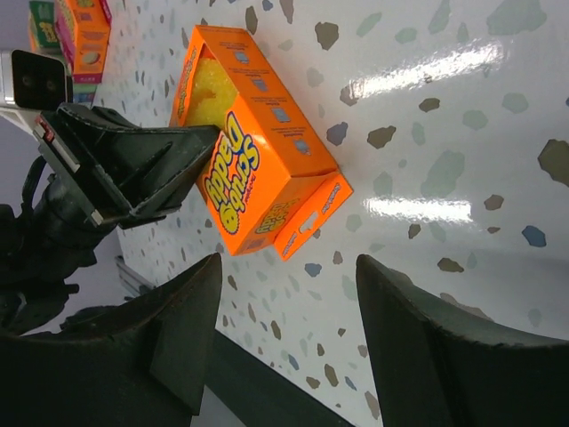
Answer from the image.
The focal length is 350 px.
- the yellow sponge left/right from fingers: Left by 5.0 cm
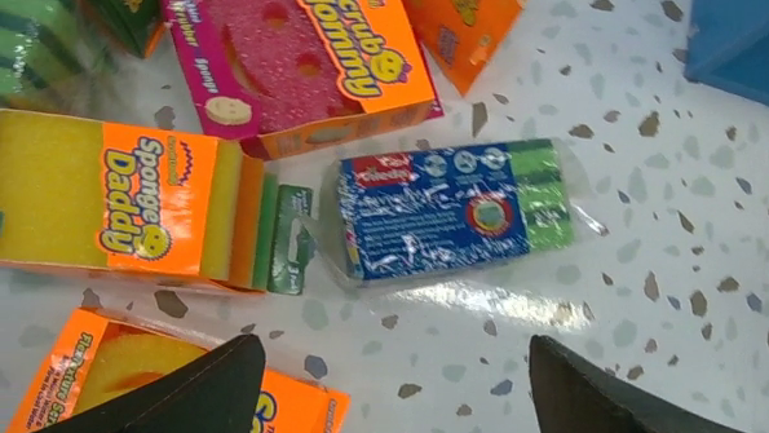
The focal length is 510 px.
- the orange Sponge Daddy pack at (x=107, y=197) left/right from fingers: Left by 13.6 cm
